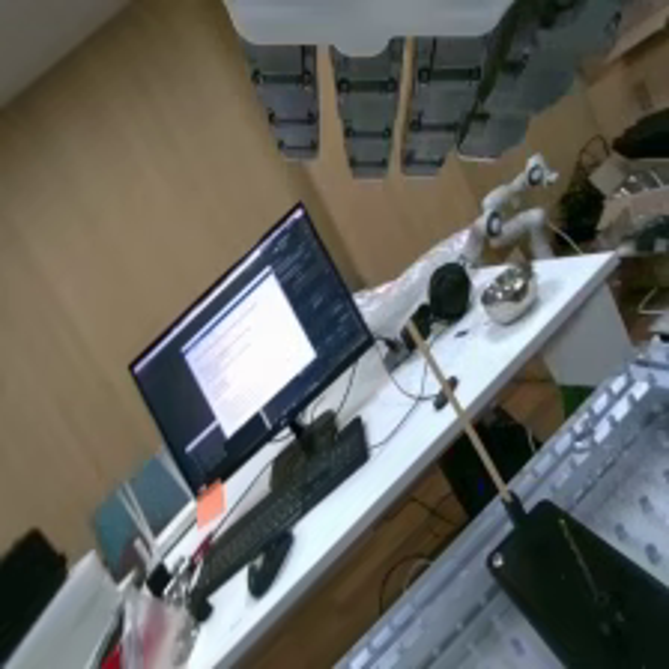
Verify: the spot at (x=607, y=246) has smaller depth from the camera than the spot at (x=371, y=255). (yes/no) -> yes
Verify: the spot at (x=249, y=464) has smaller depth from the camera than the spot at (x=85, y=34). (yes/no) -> yes
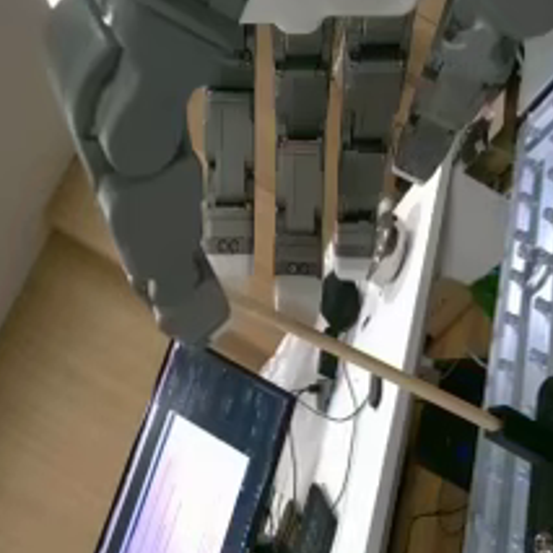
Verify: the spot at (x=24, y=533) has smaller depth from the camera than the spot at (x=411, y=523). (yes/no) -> no
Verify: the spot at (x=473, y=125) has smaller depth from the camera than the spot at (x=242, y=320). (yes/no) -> yes
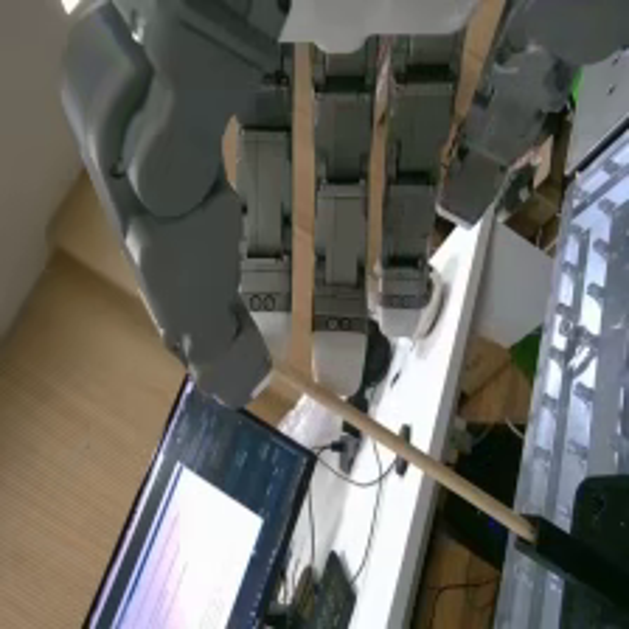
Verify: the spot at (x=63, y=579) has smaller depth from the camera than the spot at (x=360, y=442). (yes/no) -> no
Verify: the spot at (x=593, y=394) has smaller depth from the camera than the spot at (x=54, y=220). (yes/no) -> yes
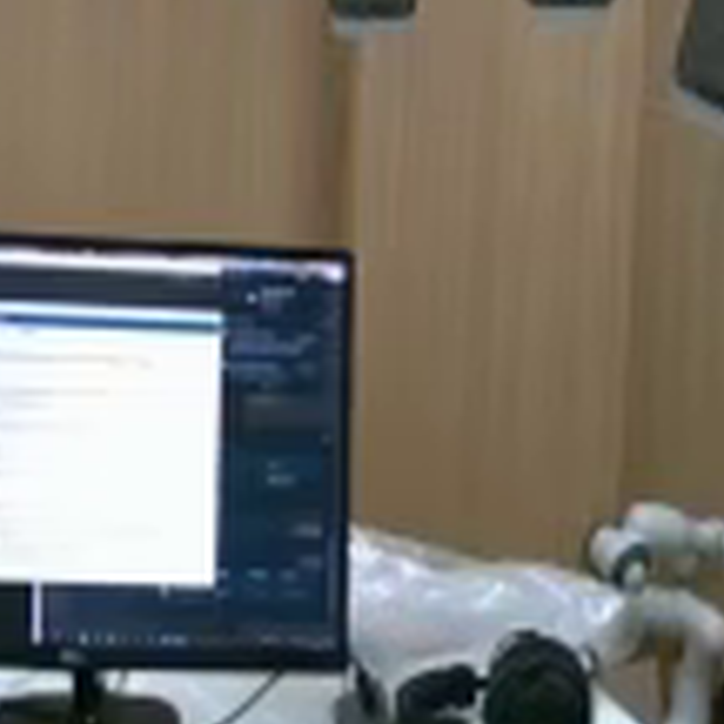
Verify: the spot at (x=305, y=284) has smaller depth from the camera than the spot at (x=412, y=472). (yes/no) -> yes
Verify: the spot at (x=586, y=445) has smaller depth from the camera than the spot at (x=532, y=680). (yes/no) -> no
